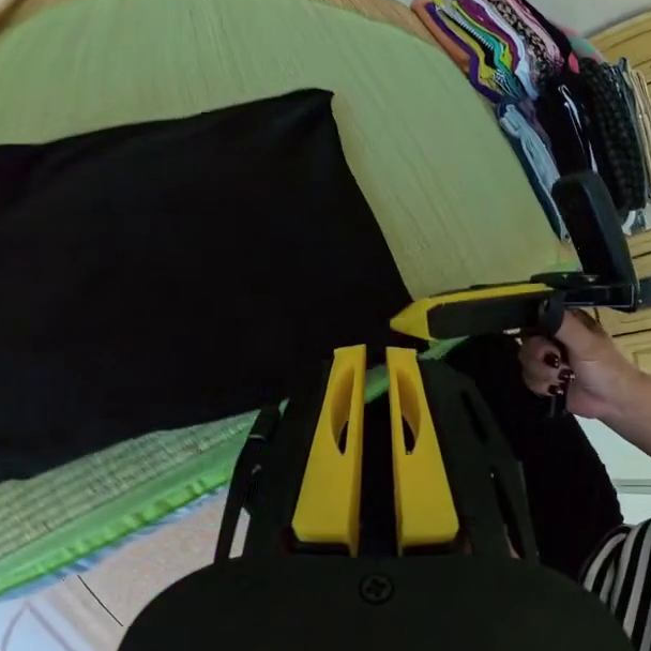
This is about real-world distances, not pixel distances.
Point <379, 151> lies at a distance from point <378, 132> of about 52mm.
Out of point <196, 190> and point <441, 144>, the one further from the camera is point <441, 144>.
Of the pair point <503, 578> and point <379, 151>, the one farther out is point <379, 151>.
Point <441, 144> and point <196, 190> sit about 527mm from each other.
Point <241, 270> sits 289mm from the camera.
distance from point <503, 578> to point <241, 270> is roughly 295mm
Of point <378, 132> and point <186, 290>, the one with the larger depth is point <378, 132>.
